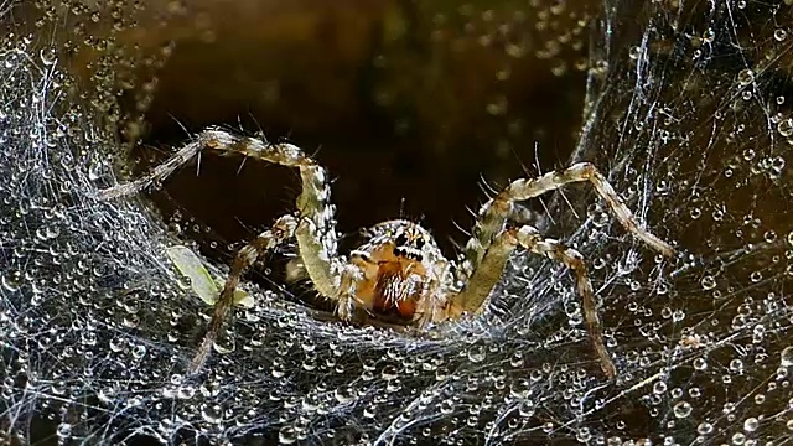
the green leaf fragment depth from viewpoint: 7 centimeters.
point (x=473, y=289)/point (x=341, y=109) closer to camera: Point (x=473, y=289).
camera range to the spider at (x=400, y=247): 7 centimeters.
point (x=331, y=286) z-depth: 7 centimeters.
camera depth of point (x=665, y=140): 7 centimeters.
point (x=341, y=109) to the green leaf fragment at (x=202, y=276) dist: 3 centimeters.
